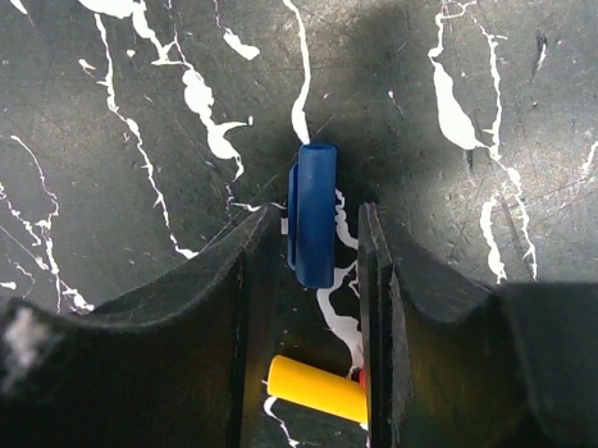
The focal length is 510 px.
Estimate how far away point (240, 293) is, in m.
0.087
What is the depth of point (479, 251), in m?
0.153
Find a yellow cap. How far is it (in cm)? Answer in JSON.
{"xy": [300, 383], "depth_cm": 15.7}
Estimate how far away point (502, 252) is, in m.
0.152
